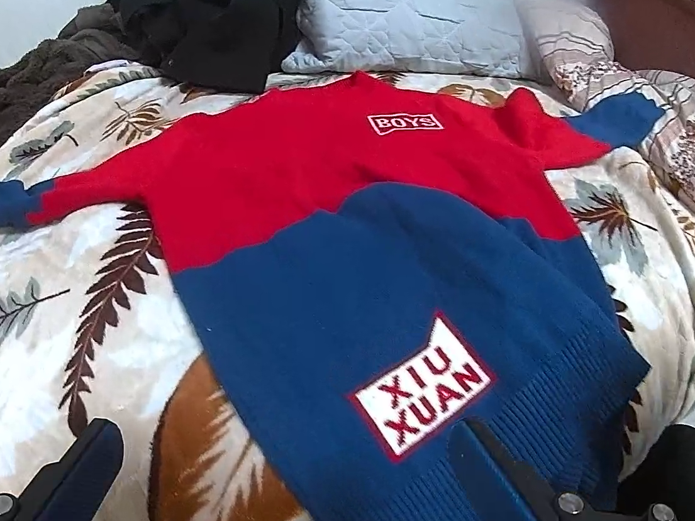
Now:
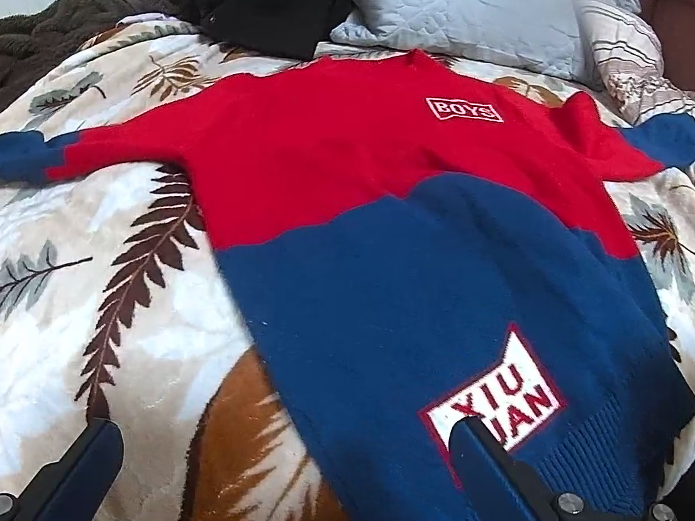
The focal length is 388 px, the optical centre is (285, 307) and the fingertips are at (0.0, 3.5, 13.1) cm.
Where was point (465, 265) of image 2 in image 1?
[391, 264]
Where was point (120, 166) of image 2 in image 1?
[90, 208]
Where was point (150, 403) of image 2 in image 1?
[119, 404]
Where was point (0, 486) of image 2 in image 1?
out of view
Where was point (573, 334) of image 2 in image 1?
[500, 314]
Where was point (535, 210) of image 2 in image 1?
[457, 206]
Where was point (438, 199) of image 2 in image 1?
[366, 208]
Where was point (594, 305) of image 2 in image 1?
[521, 285]
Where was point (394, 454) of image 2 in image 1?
[327, 433]
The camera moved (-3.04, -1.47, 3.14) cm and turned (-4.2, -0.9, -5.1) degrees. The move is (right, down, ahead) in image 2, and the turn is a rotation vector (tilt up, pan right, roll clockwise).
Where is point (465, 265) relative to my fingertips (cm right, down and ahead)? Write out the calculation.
Match in image 1: (391, 264)
Lens distortion: too large to triangulate
Depth ≈ 21.0 cm
Right of the camera ≈ 10.7 cm
Down from the camera ≈ -2.5 cm
From the fingertips = (right, down, depth) − fingertips = (10.7, -2.5, 21.0) − (0.0, 3.5, 13.1) = (10.7, -6.0, 7.9) cm
Would the fingertips close on that exact spot? no
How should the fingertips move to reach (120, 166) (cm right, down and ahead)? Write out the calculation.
Match in image 1: (90, 208)
Lens distortion: too large to triangulate
Depth ≈ 27.4 cm
Right of the camera ≈ -13.1 cm
Down from the camera ≈ -11.2 cm
From the fingertips = (right, down, depth) − fingertips = (-13.1, -11.2, 27.4) − (0.0, 3.5, 13.1) = (-13.1, -14.7, 14.3) cm
Would the fingertips close on that exact spot? no
